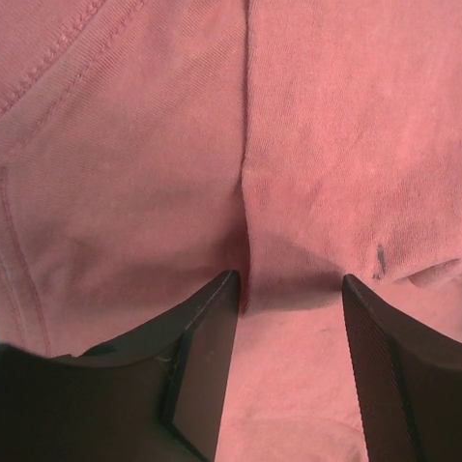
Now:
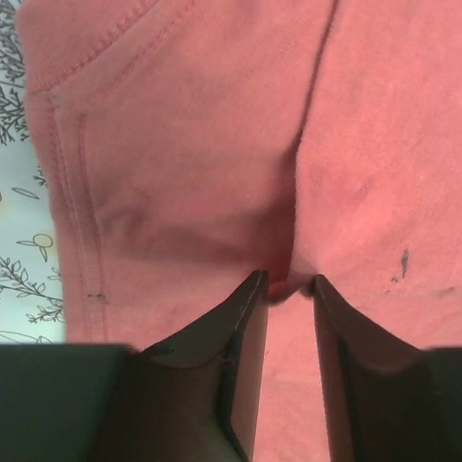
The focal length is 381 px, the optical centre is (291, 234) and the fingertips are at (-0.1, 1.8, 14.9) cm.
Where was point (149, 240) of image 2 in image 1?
[93, 291]
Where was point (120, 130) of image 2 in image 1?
[46, 179]
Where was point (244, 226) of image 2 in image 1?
[195, 260]
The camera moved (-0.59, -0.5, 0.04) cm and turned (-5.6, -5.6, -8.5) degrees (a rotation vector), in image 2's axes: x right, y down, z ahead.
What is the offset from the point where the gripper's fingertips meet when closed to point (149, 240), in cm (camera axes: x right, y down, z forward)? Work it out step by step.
In image 1: (93, 291)
Lens distortion: small
Without the rotation = (93, 291) rotated by (5.6, 5.6, 8.5) degrees = (136, 226)
Shift in y = 226 - 240 = -14 px
Pixels from centre = 226 - 234 = -8 px
Depth = (focal length * move down - pixels from centre * move ahead) / shift = (381 * (-0.5) - (-8) * 0.04) / (-14) = (-190.5 - (-0.32)) / (-14) = -190.18 / (-14) = 13.6 cm
Right of the camera = (x - centre x) * depth / focal length = (149 - 291) * 13.6 / 381 = -5.1 cm
Down from the camera = (y - centre y) * depth / focal length = (240 - 234) * 13.6 / 381 = 0.2 cm
From the fingertips = (right, down, depth) - fingertips = (-5.1, 0.2, 13.6) - (-0.1, 1.8, 14.9) = (-5.0, -1.6, -1.3) cm
If I closed now, would that point be between the fingertips? no
